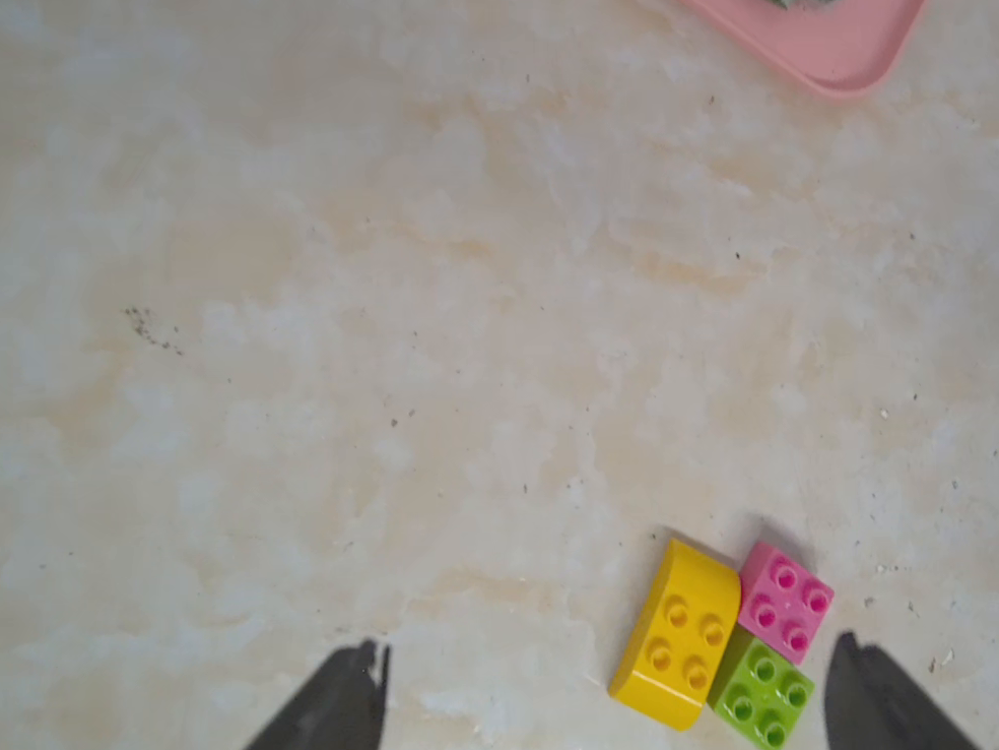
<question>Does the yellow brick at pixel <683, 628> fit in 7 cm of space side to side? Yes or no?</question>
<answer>yes</answer>
